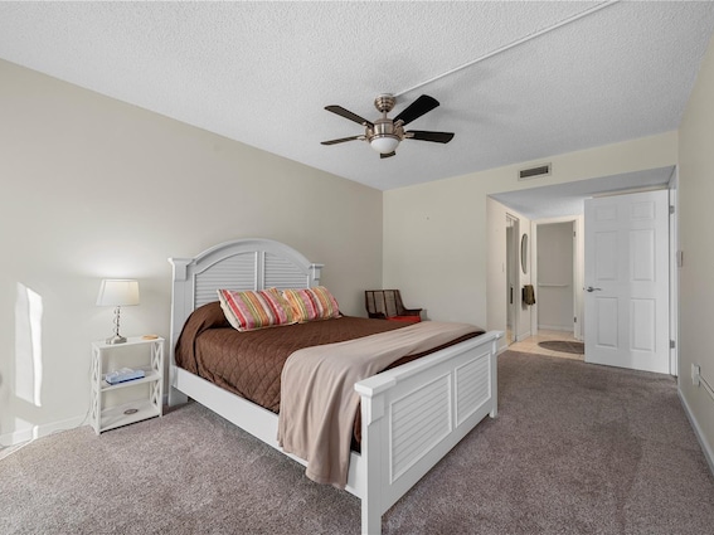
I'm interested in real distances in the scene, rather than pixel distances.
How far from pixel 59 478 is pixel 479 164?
4507mm

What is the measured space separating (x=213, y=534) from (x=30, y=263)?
213 centimetres

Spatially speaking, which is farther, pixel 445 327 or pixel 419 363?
pixel 445 327

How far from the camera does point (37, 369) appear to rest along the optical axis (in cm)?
226

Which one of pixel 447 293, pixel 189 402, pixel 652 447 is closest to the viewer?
pixel 652 447

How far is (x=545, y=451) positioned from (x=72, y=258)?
3.47 meters

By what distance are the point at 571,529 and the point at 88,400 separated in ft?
10.2

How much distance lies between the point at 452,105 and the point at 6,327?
349cm

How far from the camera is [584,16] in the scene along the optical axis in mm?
1742

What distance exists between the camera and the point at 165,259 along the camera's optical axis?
9.46ft

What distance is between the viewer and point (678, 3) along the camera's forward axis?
1.65 meters

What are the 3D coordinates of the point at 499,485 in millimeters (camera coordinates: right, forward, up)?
(752, 1741, -1148)

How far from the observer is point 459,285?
4518 millimetres

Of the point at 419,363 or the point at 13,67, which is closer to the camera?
the point at 419,363

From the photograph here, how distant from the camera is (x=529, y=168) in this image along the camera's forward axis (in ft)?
12.9

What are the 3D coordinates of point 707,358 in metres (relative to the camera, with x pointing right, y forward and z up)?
(2.16, 2.03, -0.56)

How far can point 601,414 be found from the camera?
8.48 ft

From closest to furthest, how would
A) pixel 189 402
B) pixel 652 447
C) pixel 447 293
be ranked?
pixel 652 447 → pixel 189 402 → pixel 447 293

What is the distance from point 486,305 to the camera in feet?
14.0

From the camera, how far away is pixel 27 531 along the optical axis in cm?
143

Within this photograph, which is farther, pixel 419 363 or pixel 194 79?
pixel 194 79

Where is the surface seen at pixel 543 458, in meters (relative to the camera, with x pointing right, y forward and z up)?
(1.12, 1.99, -1.15)

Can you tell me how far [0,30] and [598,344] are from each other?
5.87 metres
